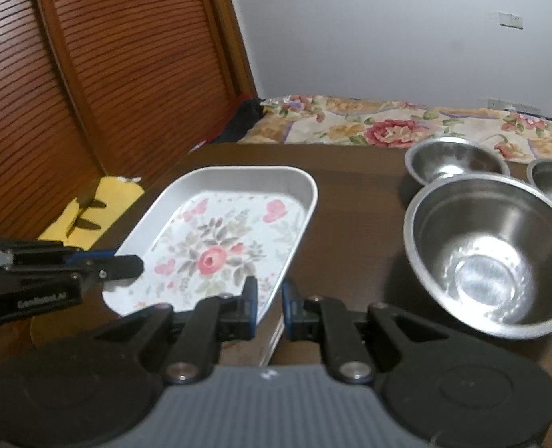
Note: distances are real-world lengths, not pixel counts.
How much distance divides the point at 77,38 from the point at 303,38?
5.277 feet

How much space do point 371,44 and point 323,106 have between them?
2.741 ft

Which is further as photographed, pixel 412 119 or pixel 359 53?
pixel 359 53

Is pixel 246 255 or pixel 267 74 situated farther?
pixel 267 74

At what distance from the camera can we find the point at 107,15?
0.62 m

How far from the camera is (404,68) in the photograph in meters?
1.60

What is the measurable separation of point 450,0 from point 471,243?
182.6 centimetres

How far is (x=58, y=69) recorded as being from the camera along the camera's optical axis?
0.57 metres

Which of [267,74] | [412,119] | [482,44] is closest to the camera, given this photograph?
[412,119]

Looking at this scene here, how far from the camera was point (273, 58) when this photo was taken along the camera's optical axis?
196.1cm

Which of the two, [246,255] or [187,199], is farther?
[187,199]

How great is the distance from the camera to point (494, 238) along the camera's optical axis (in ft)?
0.75

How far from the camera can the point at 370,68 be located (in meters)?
1.71

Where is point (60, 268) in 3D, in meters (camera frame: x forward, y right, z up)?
(0.156, -0.142, -0.031)

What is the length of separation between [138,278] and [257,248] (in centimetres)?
8.9

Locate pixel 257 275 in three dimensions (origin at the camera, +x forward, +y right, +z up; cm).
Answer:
(16.6, -1.0, -2.9)

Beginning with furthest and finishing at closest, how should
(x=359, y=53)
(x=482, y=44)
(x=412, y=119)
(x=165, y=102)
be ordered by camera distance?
(x=359, y=53)
(x=482, y=44)
(x=412, y=119)
(x=165, y=102)

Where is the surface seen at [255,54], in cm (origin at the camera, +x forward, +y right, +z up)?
(199.6, -15.3, 129.5)

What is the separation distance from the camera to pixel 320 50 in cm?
177.6

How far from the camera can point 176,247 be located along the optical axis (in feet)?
0.65

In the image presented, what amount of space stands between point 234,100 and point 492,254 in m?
1.22

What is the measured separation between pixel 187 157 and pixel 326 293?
0.41 m

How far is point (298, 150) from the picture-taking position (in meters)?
0.45
